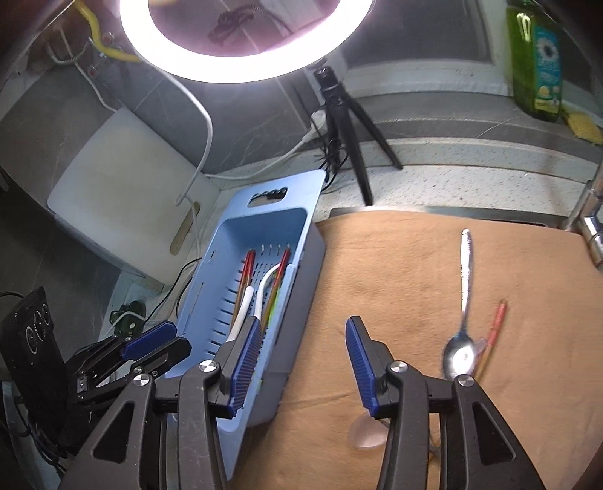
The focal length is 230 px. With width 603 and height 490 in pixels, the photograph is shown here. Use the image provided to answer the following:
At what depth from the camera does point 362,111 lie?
0.262 metres

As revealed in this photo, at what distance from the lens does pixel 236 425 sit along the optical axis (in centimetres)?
17.7

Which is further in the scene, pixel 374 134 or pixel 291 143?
pixel 291 143

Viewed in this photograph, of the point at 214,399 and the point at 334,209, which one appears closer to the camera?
the point at 214,399

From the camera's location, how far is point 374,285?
0.239m

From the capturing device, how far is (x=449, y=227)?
22.6 cm

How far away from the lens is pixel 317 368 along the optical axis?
222mm

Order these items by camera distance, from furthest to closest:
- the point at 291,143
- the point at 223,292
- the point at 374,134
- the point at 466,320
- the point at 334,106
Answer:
the point at 291,143 → the point at 223,292 → the point at 374,134 → the point at 334,106 → the point at 466,320

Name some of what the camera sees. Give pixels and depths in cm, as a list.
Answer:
- brown mat (406, 271): 22.9 cm
- loose red-tipped chopstick (497, 320): 16.1 cm

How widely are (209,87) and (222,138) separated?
0.410ft

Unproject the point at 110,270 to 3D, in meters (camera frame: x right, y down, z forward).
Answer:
(-0.591, 0.023, 0.536)

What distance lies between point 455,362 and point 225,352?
190mm

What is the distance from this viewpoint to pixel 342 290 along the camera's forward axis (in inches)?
9.92

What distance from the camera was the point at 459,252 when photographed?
21.0 cm

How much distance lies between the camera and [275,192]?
0.314m

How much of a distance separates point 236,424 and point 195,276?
0.708 ft

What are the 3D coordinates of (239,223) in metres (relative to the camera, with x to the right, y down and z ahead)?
(-0.097, -0.060, 0.345)

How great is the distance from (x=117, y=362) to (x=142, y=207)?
0.365m
